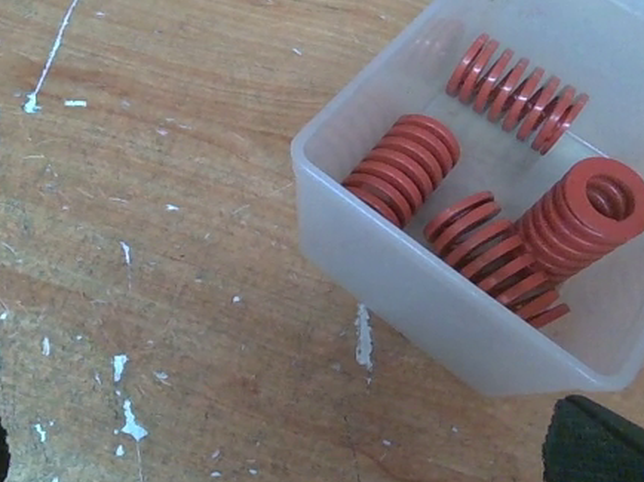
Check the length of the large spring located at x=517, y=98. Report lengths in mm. 51
